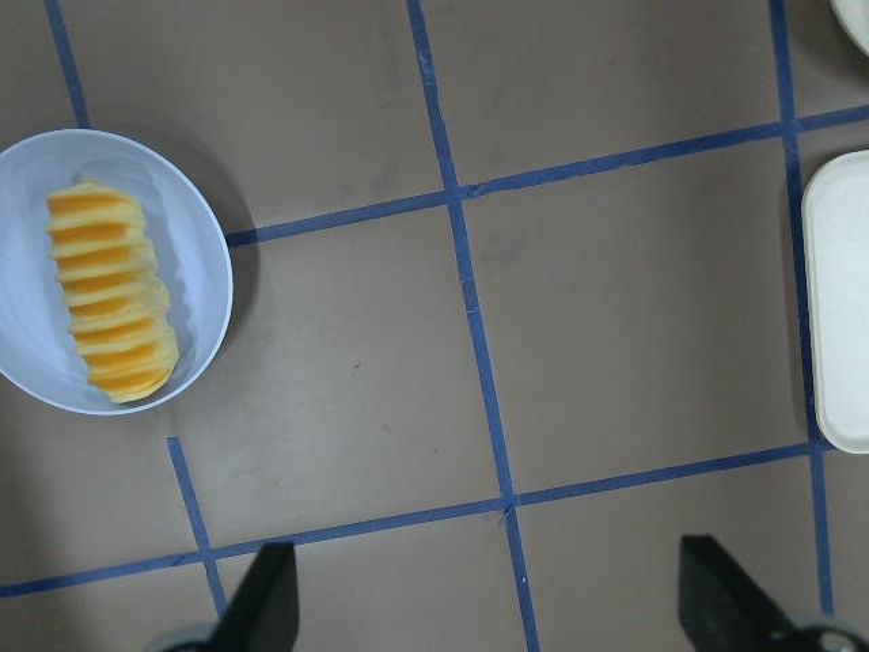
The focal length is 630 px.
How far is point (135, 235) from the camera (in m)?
0.433
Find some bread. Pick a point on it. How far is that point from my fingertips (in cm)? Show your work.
Where the fingertips would meet: pixel (483, 553), depth ~ 16.0 cm
Bread: pixel (113, 291), depth ~ 42.6 cm
Ahead = object depth - fingertip depth = 42.6 - 16.0 = 26.6 cm
Right of the fingertips ~ -23.0 cm
Down from the fingertips ~ -8.1 cm
Straight-line distance = sqrt(ahead**2 + right**2 + down**2) = sqrt(26.6**2 + (-23.0)**2 + (-8.1)**2) = 36.1 cm
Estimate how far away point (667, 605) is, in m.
0.513
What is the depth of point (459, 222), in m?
0.454
